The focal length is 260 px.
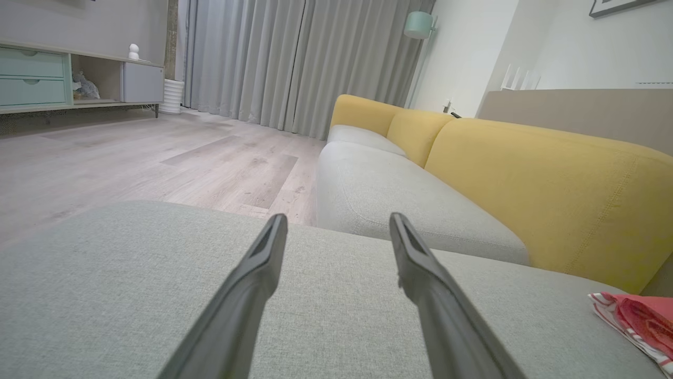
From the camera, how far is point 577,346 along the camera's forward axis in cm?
28.6

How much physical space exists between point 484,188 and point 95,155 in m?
1.967

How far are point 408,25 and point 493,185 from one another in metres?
2.601

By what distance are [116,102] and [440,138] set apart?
2.425 meters

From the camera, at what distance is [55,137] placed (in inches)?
56.89

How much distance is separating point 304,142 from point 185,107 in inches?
70.85

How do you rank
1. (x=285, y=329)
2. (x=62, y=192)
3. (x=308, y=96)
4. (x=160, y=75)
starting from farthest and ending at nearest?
1. (x=308, y=96)
2. (x=160, y=75)
3. (x=62, y=192)
4. (x=285, y=329)

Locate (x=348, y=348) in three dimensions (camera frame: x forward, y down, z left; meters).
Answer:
(0.223, 0.130, -0.011)

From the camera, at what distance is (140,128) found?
2.032 metres

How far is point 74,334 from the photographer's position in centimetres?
18.1

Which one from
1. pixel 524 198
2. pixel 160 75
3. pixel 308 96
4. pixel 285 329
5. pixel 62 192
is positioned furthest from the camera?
pixel 308 96

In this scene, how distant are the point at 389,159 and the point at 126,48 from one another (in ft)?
8.814

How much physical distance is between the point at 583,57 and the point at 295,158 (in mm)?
2029

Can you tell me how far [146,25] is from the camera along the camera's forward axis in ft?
7.984

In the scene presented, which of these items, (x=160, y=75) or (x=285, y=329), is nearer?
(x=285, y=329)

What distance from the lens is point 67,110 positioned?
1.971 meters

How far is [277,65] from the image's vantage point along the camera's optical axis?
10.891 ft

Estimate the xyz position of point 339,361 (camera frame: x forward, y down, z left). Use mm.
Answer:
(210, 134, -3)

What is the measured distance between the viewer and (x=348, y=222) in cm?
64.6

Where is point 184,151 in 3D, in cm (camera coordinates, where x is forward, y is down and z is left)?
(175.1, -33.4, 104.5)

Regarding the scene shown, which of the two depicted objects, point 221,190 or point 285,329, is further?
point 221,190

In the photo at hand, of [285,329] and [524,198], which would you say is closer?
[285,329]

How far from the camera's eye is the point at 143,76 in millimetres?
2131
